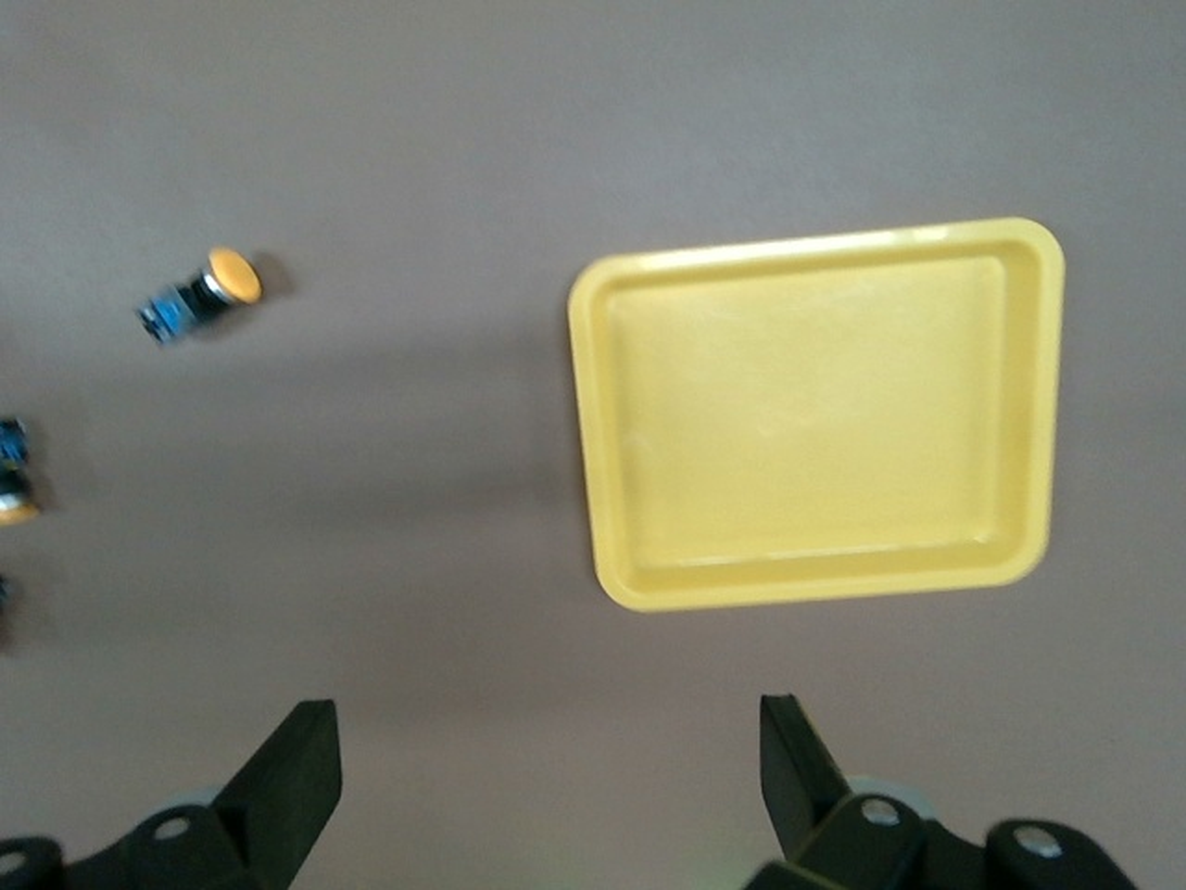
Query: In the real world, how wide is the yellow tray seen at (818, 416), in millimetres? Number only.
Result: 338
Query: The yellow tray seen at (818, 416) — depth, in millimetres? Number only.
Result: 533
